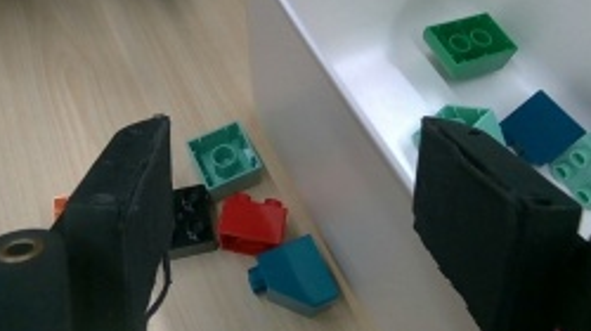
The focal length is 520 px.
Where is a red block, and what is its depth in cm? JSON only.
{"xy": [251, 221], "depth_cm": 24.9}
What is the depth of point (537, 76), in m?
0.31
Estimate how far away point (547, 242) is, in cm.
6.8
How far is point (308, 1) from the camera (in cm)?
27.4
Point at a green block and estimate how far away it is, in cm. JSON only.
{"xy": [471, 43], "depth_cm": 30.6}
